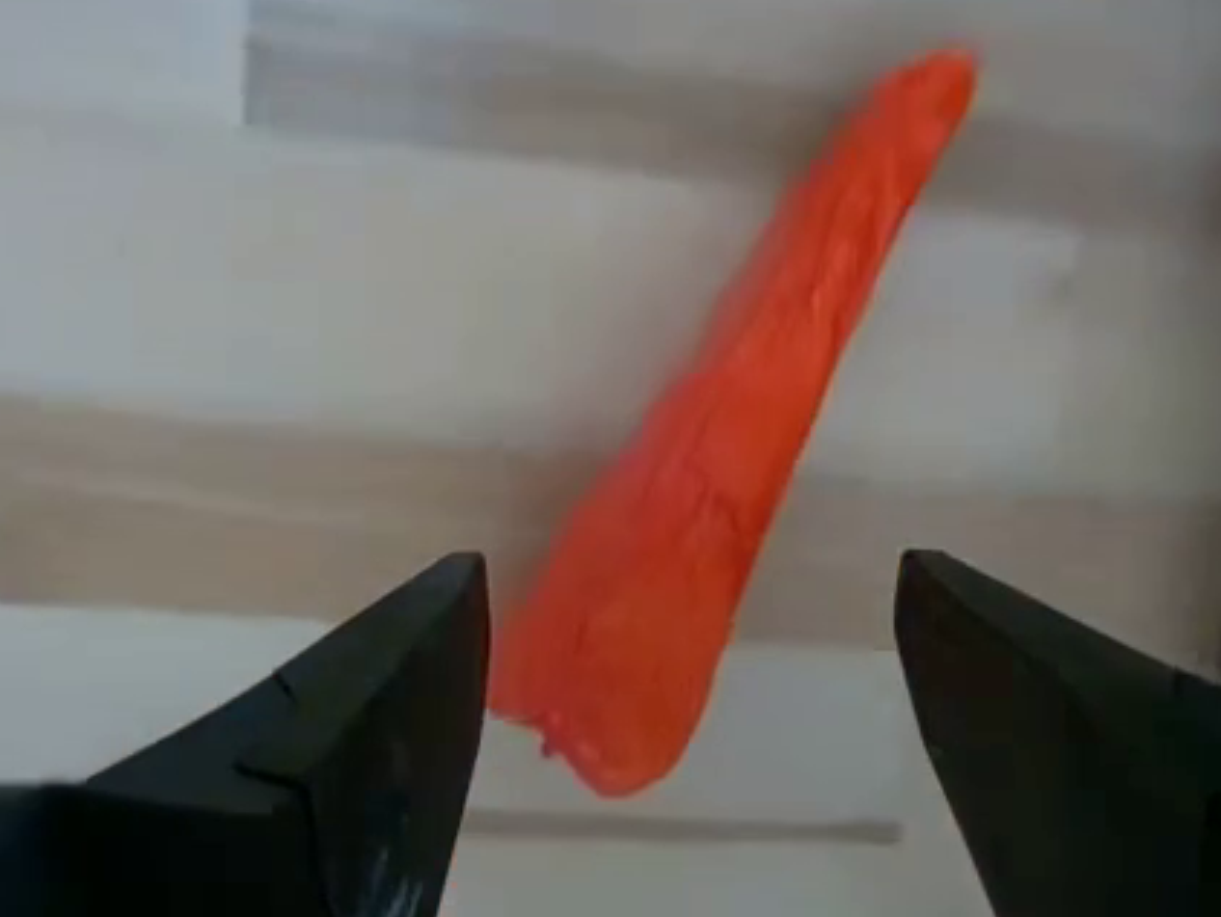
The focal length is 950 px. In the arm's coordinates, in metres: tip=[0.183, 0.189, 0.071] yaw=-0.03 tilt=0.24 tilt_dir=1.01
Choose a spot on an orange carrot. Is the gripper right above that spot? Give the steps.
Orange carrot: at (611, 637)
Where the gripper would land: (619, 481)
Error right in the image ≈ -0.003 m
Error up in the image ≈ -0.025 m
Image right, in the arm's axes = (cos(yaw), sin(yaw)) = (cos(-0.03), sin(-0.03)) = (1.000, -0.030)
Image up, in the arm's axes = (-sin(yaw), cos(yaw)) = (0.030, 1.000)
Move = error right × image right + error up × image up = -0.003 × (1.000, -0.030) + (-0.025) × (0.030, 1.000) = (-0.004, -0.025) m
New position = tip + move = (0.183, 0.189) + (-0.004, -0.025) = (0.179, 0.164) m
Distance to move = √((-0.004)² + (-0.025)²) = 0.025 m
Lined up (within 0.02 m)? 0.025 ≥ 0.02, so no
